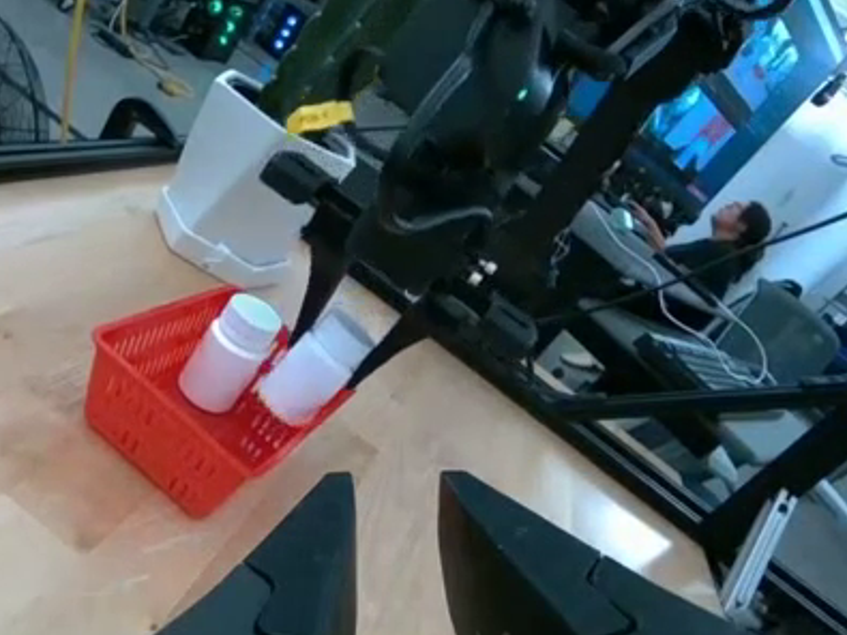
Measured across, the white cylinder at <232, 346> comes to 4 centimetres.
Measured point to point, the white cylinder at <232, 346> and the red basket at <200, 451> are 9 centimetres apart.
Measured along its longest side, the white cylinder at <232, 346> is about 8 centimetres.
